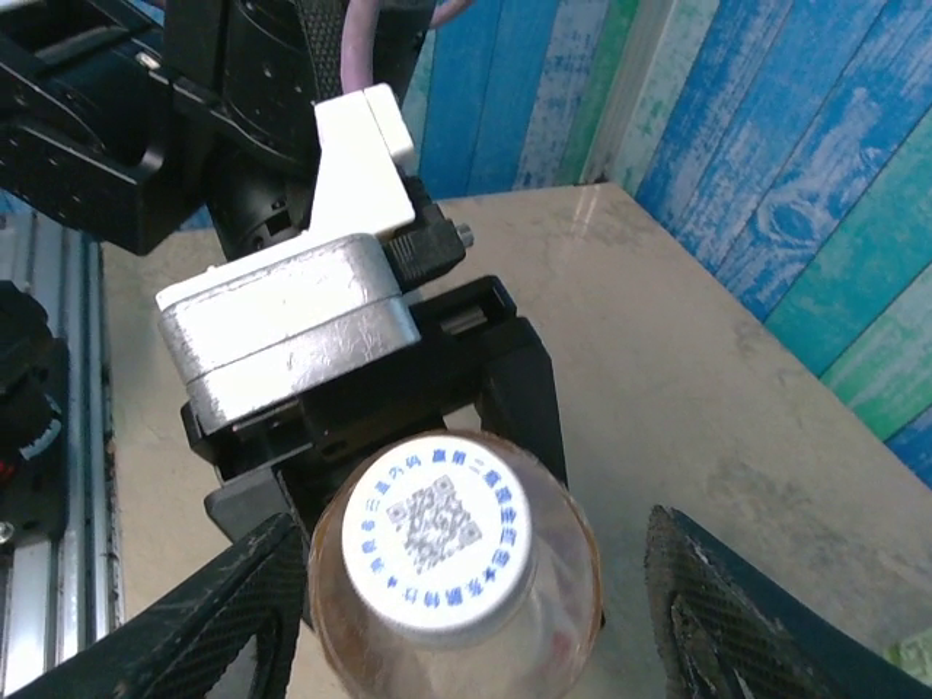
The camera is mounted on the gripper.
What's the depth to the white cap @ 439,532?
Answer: 8.4 cm or so.
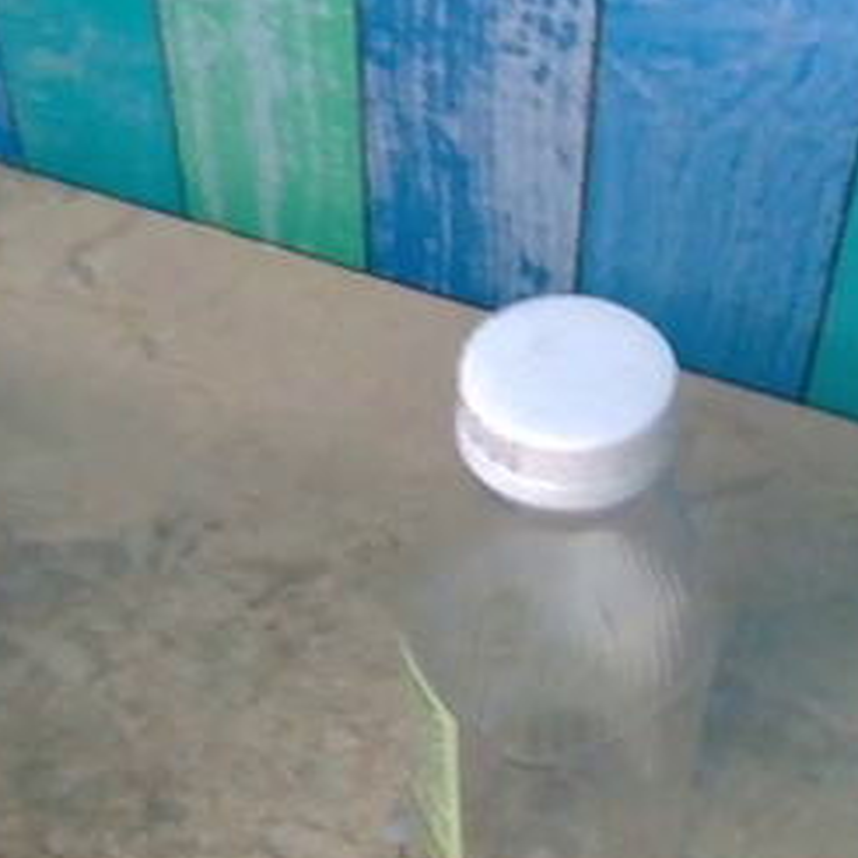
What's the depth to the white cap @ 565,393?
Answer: 24.3 cm or so.
